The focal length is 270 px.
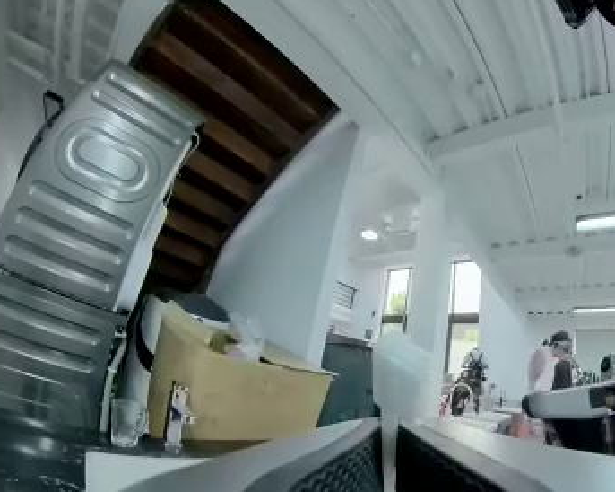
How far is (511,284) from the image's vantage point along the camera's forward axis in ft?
11.84

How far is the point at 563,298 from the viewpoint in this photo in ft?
10.34

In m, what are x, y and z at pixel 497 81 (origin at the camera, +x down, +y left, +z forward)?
(-1.100, -1.110, 1.339)

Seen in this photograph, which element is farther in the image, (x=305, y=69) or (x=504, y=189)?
(x=504, y=189)

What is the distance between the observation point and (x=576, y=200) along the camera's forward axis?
1.74 metres

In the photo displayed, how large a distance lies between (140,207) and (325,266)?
2.819 feet

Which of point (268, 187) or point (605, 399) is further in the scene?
point (268, 187)

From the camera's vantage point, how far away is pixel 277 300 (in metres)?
1.62

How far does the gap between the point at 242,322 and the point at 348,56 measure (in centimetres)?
149.6

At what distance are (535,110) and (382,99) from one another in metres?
1.03

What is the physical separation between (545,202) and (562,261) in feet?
4.89

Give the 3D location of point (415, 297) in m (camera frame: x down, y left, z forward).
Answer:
(0.367, -0.780, 1.847)

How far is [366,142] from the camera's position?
5.904 feet

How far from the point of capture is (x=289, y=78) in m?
1.72

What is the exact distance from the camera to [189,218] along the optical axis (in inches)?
91.45

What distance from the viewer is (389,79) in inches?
64.19

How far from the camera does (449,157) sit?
1842mm

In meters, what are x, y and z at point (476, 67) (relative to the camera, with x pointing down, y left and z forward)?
(-1.150, -0.946, 1.335)

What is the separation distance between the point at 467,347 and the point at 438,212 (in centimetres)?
337.8

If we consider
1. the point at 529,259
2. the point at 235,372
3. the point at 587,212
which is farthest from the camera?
the point at 529,259

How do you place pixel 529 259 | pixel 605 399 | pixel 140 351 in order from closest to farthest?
pixel 605 399 → pixel 140 351 → pixel 529 259

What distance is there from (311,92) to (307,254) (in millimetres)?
1132

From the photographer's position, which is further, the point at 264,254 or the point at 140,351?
the point at 264,254
